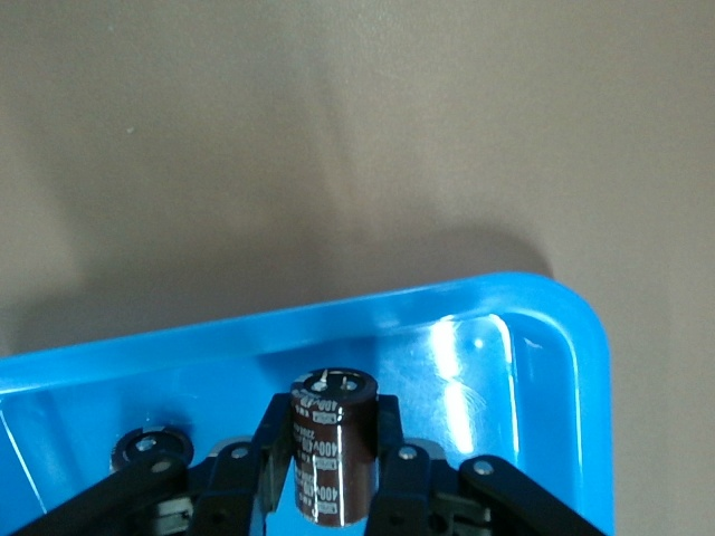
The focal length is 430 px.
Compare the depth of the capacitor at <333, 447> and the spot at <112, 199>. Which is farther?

spot at <112, 199>

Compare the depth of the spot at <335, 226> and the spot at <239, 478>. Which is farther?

spot at <335, 226>

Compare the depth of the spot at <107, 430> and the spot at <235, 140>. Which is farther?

spot at <107, 430>

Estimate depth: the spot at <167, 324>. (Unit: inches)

6.8

